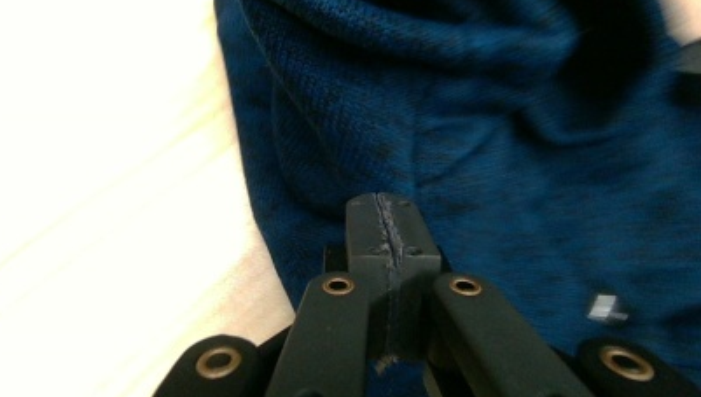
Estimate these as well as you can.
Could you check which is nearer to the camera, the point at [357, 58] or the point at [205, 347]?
point at [205, 347]
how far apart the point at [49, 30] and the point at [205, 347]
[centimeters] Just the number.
17.4
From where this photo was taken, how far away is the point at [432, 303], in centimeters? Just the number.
7.2
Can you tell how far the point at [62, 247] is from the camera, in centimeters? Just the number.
12.8
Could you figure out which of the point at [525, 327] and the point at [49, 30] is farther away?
point at [49, 30]
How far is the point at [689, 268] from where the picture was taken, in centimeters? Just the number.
14.2
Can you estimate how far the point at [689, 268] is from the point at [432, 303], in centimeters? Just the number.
13.2
